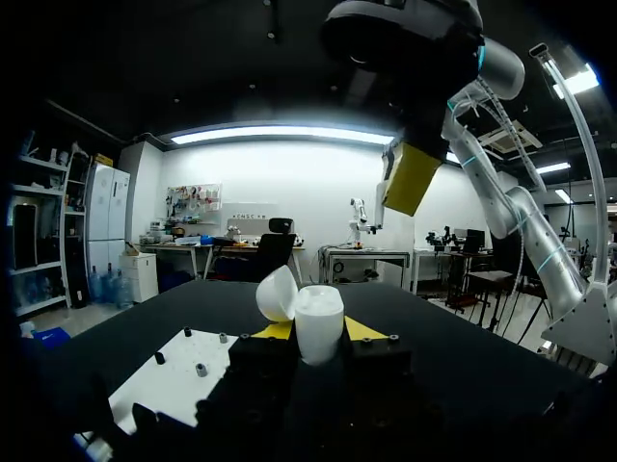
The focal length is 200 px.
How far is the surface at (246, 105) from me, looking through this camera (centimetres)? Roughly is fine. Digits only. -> 254
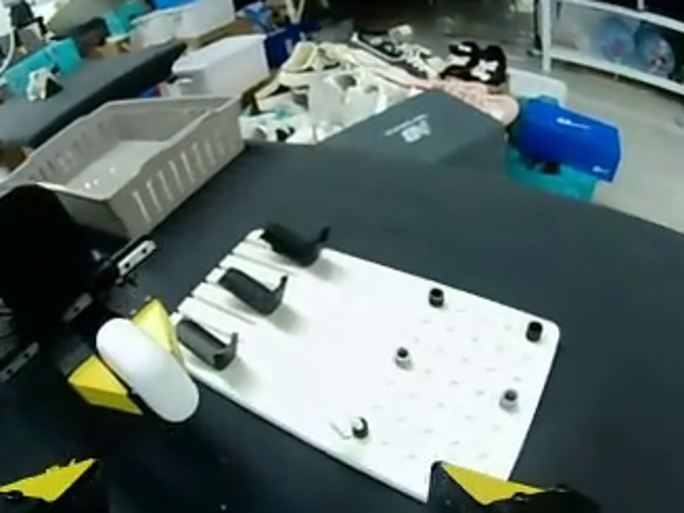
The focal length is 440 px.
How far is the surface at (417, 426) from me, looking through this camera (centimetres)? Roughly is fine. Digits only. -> 27
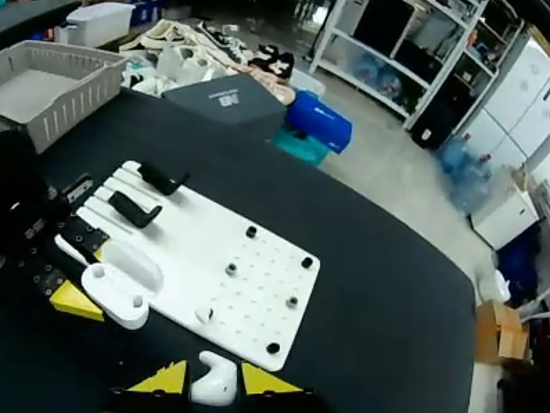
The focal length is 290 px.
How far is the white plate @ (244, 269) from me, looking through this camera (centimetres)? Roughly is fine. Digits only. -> 33
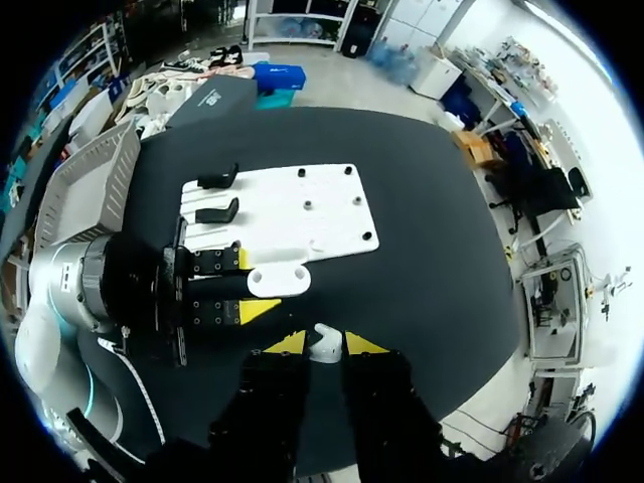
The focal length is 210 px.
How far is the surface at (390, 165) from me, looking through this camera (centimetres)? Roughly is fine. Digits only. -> 39
